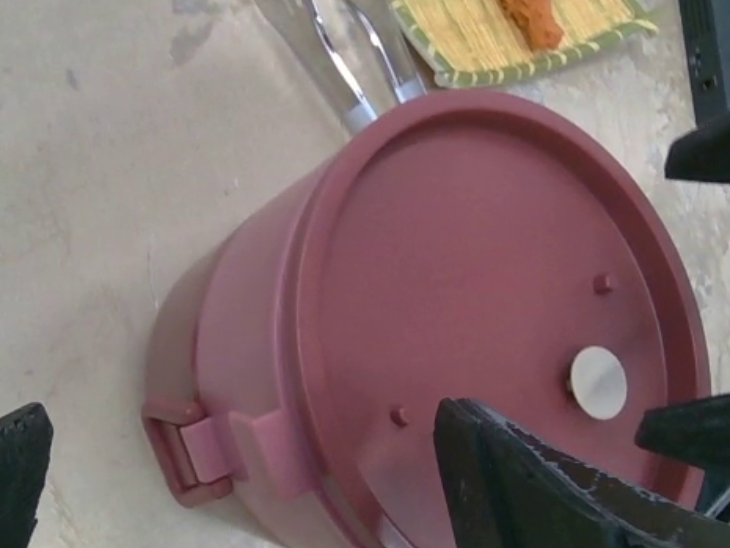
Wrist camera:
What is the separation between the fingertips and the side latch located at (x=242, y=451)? about 2.1 cm
